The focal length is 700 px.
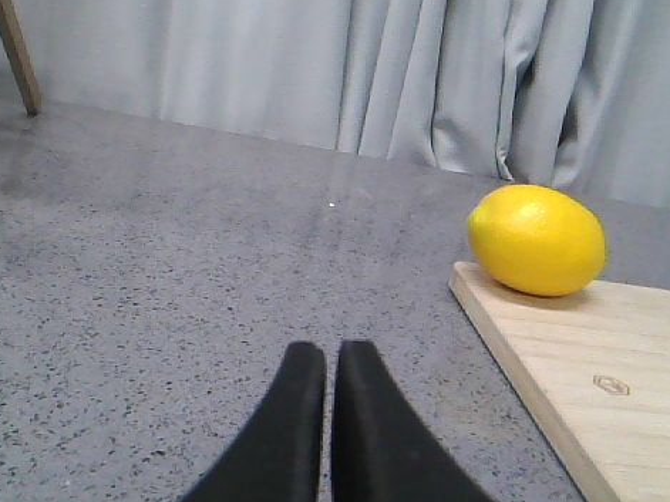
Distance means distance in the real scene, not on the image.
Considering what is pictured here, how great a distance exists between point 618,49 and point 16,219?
62.3 cm

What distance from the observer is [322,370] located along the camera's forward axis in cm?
10.5

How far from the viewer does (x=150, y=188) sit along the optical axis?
53.8 cm

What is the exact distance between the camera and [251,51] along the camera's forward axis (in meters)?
0.735

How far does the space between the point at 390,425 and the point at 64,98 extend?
730 millimetres

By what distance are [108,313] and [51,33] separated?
467 millimetres

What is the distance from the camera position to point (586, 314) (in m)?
0.422

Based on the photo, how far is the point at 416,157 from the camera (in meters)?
0.781

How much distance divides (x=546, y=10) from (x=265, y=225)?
1.383ft

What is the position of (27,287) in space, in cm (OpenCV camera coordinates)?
(-15.5, 1.8, 35.9)

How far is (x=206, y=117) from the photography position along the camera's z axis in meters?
0.761

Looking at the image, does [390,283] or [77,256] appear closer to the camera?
[77,256]

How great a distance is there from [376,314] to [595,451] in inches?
5.83

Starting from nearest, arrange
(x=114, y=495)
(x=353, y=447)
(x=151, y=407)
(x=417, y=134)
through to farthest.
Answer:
(x=353, y=447) < (x=114, y=495) < (x=151, y=407) < (x=417, y=134)

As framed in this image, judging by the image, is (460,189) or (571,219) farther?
(460,189)

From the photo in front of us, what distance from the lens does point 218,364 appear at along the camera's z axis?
328 millimetres

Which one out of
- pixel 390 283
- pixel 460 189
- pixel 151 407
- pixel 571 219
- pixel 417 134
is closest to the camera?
pixel 151 407

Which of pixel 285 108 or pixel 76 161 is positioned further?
pixel 285 108

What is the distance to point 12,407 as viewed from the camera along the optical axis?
27.4cm

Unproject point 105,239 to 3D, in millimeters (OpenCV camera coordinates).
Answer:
(-141, -7, 433)

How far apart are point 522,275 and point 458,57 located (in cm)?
40.6

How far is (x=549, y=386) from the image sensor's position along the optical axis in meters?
0.334

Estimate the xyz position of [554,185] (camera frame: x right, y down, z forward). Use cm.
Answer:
(25.5, -7.6, 81.4)
